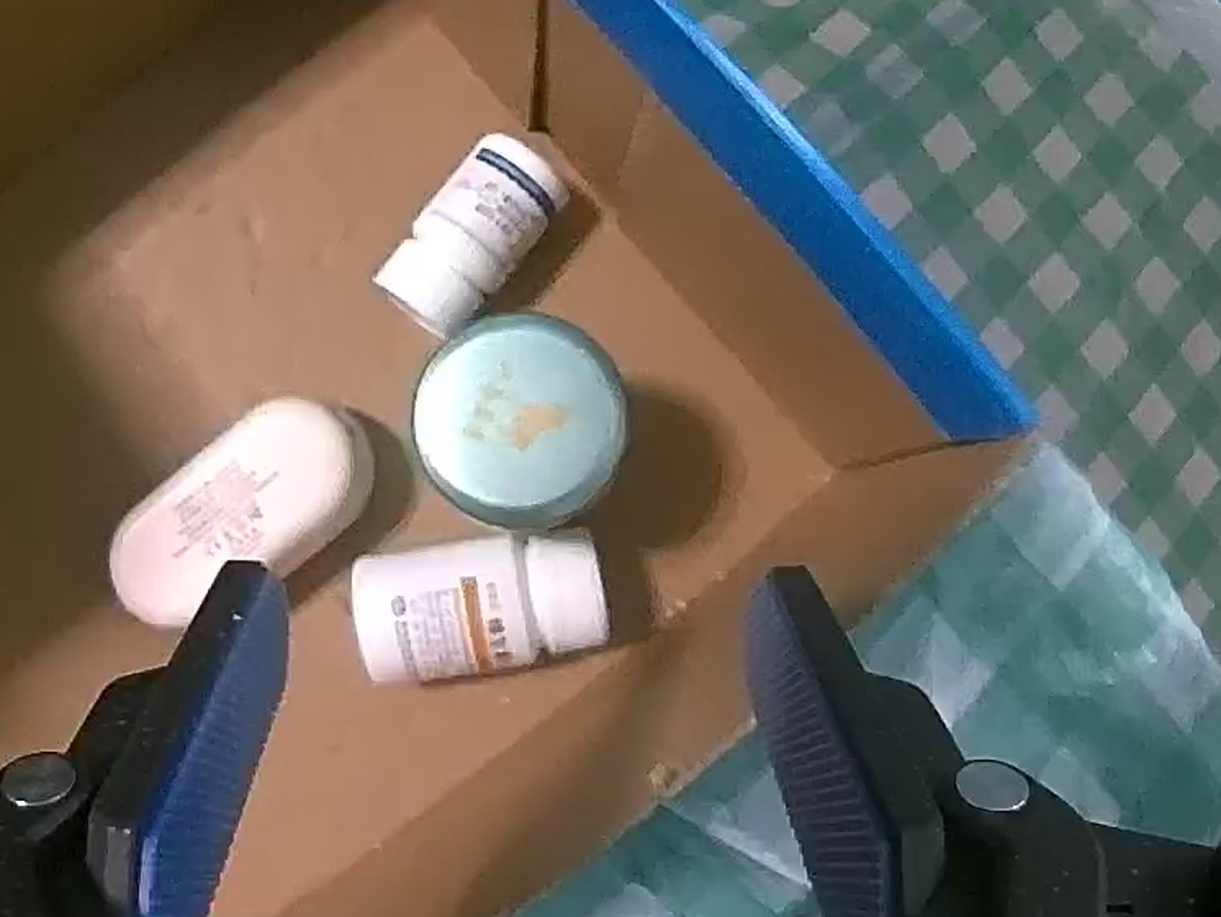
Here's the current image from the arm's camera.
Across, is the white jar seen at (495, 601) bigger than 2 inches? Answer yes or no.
No
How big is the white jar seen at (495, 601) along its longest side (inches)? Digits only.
2
